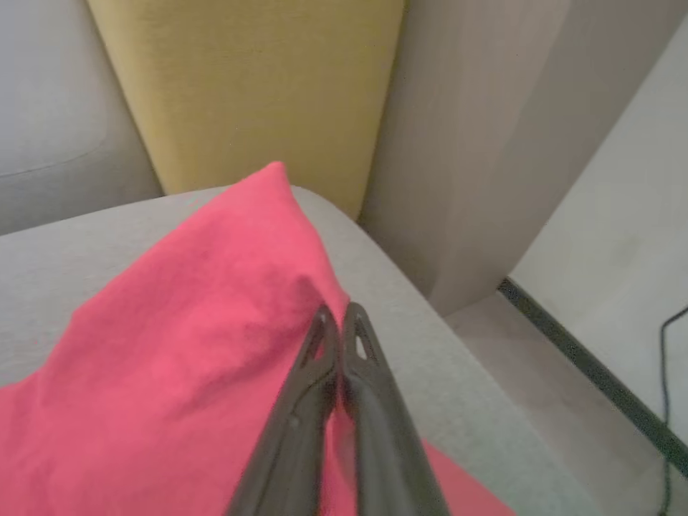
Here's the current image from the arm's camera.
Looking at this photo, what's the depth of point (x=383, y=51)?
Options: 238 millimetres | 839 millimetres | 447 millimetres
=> 447 millimetres
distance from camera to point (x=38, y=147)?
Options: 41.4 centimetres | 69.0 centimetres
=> 41.4 centimetres
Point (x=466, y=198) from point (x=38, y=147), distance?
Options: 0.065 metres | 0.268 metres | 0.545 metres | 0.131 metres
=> 0.545 metres
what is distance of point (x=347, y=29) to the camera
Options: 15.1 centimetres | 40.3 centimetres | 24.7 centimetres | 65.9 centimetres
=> 40.3 centimetres
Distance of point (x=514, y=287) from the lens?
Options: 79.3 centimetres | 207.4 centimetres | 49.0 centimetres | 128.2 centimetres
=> 79.3 centimetres
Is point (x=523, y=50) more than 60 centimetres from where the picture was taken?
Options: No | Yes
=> No
